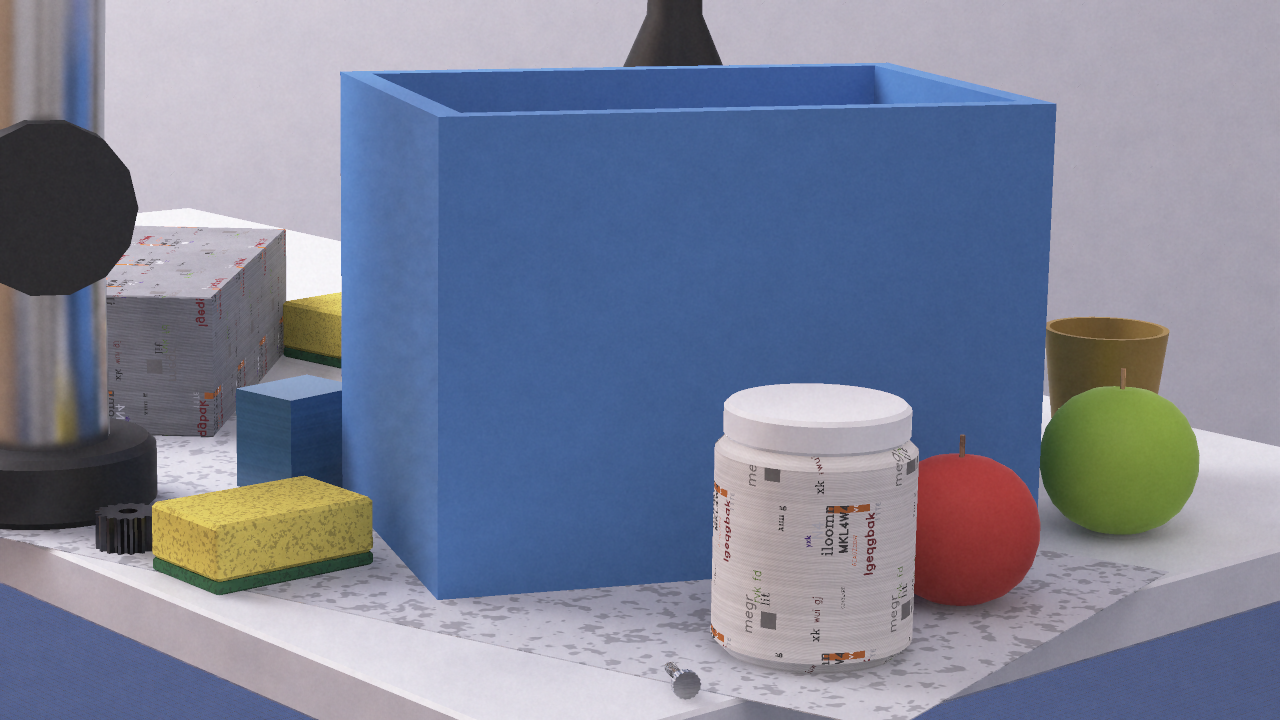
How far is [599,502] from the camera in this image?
4.218 feet

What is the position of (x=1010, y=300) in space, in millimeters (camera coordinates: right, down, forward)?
(176, -28, 1332)

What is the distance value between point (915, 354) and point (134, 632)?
387mm

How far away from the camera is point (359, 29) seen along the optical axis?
3.688 meters

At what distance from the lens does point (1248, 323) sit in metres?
3.994

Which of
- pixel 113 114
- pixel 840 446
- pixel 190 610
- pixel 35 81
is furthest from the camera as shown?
pixel 113 114

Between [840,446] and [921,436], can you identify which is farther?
[921,436]

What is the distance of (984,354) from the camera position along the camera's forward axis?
1.333 metres

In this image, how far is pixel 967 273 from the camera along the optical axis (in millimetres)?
1322

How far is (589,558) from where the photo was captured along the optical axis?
50.77 inches

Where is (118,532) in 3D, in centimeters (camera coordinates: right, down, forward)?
(-24.8, 8.2, 133.3)

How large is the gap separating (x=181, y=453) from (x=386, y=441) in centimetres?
22.7

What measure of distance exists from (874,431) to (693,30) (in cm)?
47.9

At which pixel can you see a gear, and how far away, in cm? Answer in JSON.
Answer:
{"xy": [124, 528], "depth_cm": 133.5}

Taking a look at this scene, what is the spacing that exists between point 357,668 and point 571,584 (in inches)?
5.84

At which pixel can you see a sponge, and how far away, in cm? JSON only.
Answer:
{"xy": [262, 534], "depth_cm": 128.1}

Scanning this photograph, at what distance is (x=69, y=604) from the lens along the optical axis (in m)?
1.338

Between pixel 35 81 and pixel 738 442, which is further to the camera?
pixel 35 81

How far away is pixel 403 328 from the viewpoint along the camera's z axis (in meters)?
1.308
